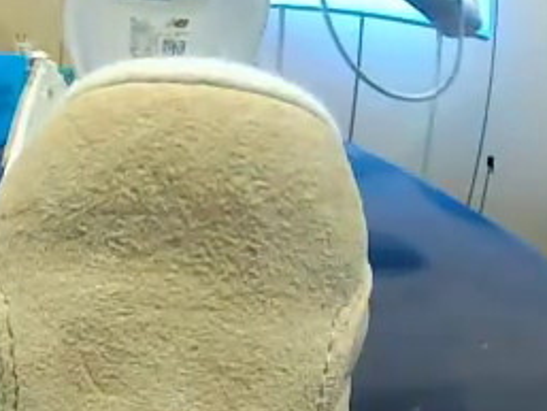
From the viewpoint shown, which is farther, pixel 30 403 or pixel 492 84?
pixel 492 84

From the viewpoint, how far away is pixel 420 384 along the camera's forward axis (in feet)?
0.632

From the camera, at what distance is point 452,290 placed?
304 mm

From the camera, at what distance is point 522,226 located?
2546mm

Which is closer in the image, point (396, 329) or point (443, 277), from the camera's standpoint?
point (396, 329)

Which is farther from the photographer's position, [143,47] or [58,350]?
[143,47]

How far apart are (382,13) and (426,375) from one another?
5.621 ft

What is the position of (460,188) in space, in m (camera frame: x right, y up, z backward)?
(1.104, 0.121, -2.476)

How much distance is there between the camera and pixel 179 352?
5.8 cm

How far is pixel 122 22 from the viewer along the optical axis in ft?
0.448

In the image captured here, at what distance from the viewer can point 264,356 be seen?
0.062m

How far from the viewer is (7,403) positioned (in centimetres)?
5.2

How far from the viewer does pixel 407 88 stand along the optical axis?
7.420 feet

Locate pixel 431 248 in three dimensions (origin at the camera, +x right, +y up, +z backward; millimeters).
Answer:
(142, -34, -385)

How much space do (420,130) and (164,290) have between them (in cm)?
246.7

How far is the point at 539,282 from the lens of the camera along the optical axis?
0.354 metres

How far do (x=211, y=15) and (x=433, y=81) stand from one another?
236.5cm

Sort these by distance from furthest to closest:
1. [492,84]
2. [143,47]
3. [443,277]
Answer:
[492,84], [443,277], [143,47]

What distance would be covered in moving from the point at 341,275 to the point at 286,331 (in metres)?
0.012

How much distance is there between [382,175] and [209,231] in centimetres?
62.8

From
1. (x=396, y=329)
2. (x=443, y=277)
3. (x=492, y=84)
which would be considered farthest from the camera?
(x=492, y=84)

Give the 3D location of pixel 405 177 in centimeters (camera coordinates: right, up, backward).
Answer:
(20.7, 4.6, -68.3)

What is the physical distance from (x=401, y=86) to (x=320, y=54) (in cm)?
45.1
